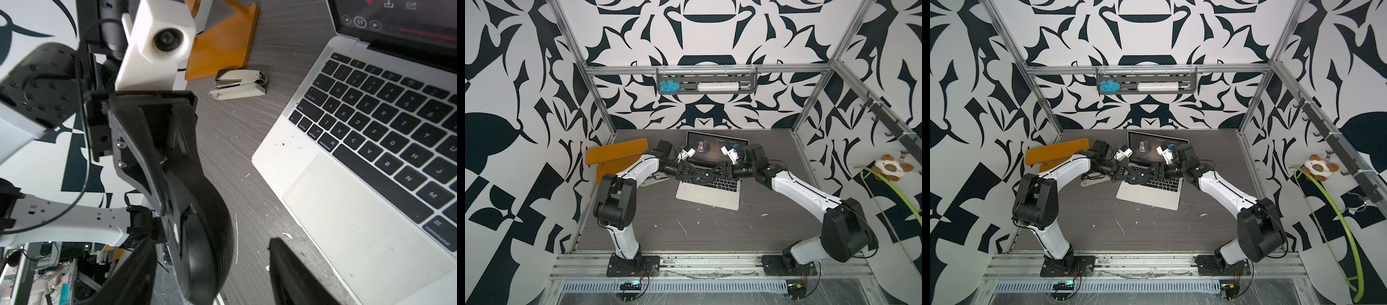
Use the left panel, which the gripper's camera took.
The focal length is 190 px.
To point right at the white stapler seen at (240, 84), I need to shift 0.047 m to the right and 0.012 m up.
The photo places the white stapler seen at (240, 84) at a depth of 0.381 m.
